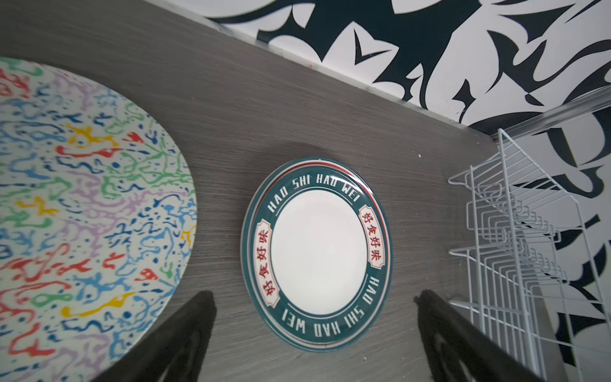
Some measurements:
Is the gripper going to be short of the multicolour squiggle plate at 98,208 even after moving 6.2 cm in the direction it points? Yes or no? yes
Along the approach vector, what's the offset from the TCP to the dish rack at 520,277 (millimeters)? Around 138 mm to go.
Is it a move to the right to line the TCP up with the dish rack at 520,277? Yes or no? yes
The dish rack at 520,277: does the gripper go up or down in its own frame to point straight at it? Move down.
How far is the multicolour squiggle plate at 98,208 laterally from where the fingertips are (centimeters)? From here, 18.3 cm to the left.
